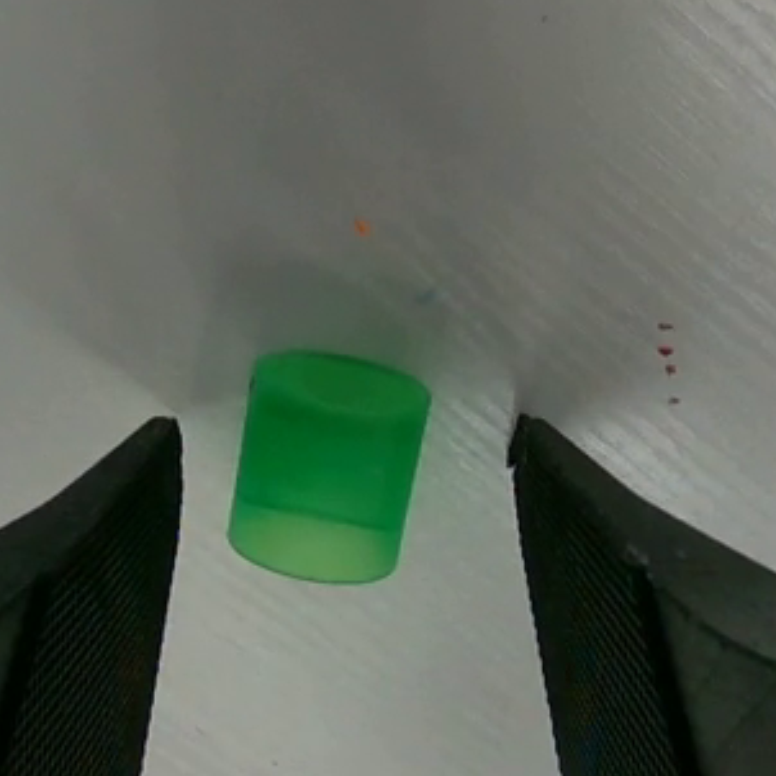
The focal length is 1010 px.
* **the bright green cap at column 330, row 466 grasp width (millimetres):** 26
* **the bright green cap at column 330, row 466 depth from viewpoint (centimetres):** 14.1
